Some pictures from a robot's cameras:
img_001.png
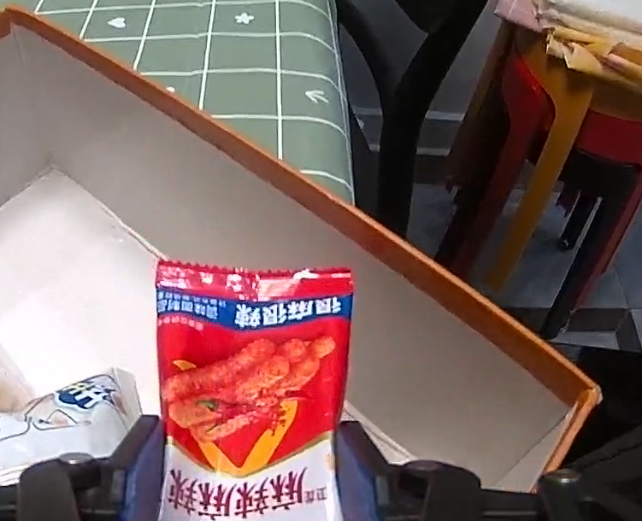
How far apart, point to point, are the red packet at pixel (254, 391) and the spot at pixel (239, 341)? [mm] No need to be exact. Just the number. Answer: 11
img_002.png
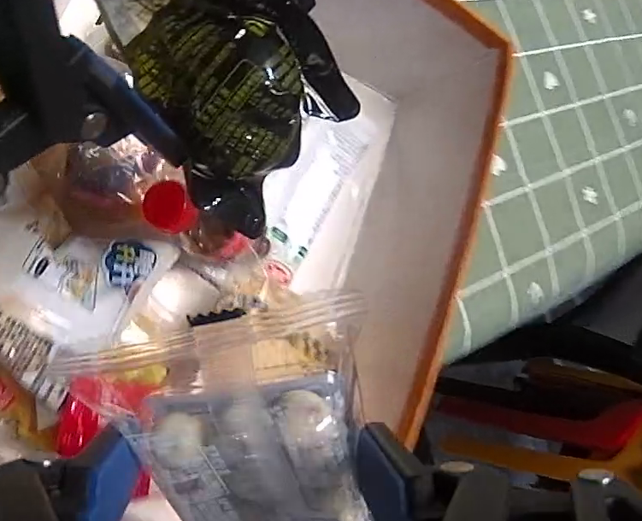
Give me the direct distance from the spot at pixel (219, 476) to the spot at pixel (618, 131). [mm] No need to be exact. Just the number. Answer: 506
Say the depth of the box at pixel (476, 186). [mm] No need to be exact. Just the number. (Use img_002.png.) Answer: 289
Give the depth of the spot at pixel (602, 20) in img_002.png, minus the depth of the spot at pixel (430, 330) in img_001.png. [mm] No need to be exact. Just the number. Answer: 330
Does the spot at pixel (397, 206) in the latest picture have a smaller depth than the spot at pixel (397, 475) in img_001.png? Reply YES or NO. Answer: NO
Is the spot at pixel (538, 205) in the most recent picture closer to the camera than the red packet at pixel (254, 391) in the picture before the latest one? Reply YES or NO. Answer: NO
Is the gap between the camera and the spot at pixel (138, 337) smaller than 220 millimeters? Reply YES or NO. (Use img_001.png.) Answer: NO
